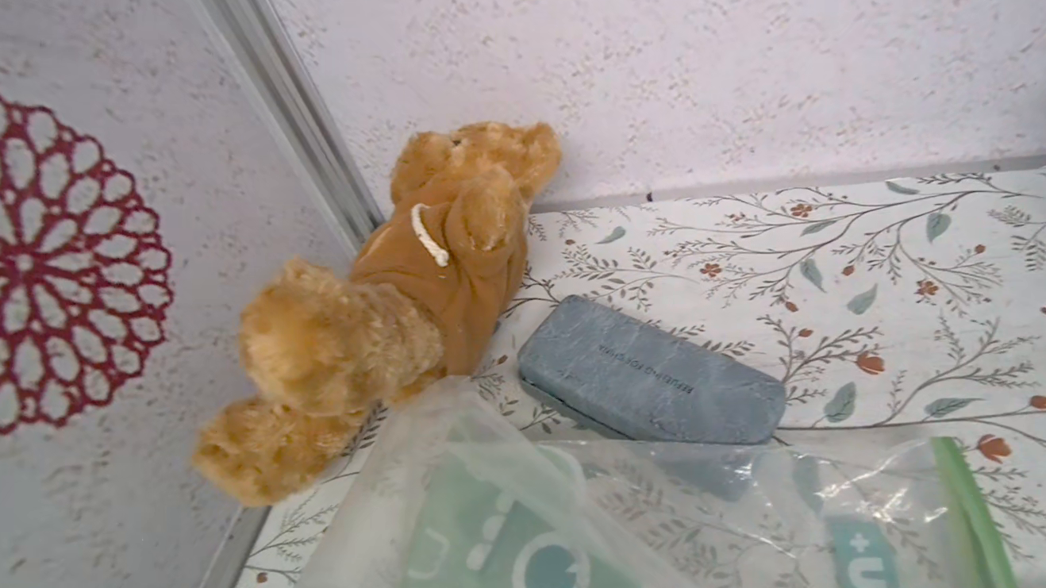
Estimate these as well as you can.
Quick check: width of the grey case? Measure in centimetres.
6.7
How long is the grey case physically? Measure in centimetres.
16.1
Along the viewing direction, how far away is the grey case? Measure in centimetres.
32.2
